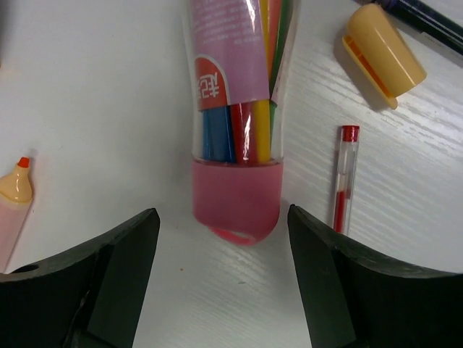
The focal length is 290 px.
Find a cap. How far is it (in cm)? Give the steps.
Pixel: (373, 43)
Edge pixels: (353, 14), (409, 89)
Apparent size = √((409 − 353)² + (89 − 14)²) = 94 px
Actual size ≈ 3.9 cm
Distance from the camera = focal length × actual size / apparent size = 290 × 3.9 / 94 = 12.0 cm
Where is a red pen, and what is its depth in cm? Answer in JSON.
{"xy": [349, 132], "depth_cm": 13.7}
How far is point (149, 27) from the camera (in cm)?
14.8
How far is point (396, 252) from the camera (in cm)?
15.0
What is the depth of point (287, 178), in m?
0.152
